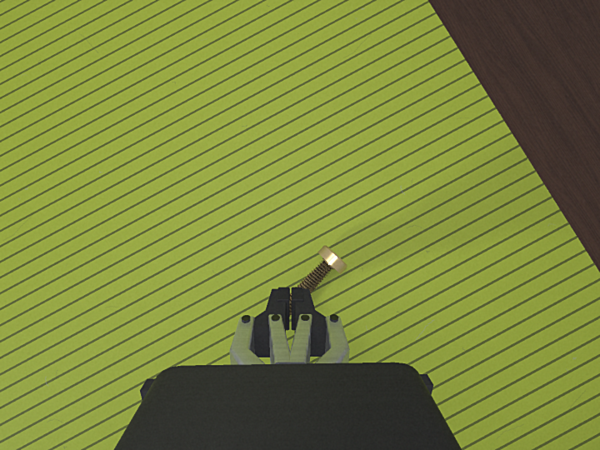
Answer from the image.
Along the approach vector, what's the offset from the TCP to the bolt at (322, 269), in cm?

Approximately 1.9 centimeters.

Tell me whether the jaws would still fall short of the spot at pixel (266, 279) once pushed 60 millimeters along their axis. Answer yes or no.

no

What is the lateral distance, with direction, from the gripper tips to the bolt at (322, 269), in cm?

About 2.3 centimeters to the right, I think.

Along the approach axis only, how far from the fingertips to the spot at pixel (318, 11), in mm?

111 millimeters forward.

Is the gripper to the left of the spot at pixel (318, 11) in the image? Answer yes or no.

yes

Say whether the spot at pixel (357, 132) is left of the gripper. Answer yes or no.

no

